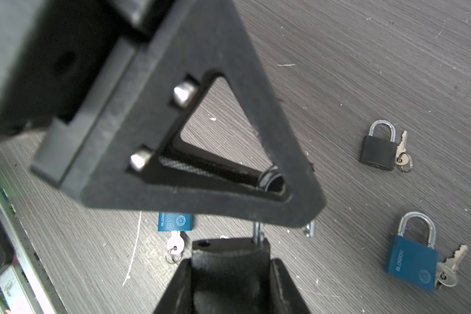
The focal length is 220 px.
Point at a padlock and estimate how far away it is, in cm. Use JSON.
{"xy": [411, 263], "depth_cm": 20.5}
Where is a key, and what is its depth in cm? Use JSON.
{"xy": [447, 268], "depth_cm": 21.0}
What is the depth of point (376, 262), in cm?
22.1
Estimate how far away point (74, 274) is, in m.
0.260
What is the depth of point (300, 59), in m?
0.297
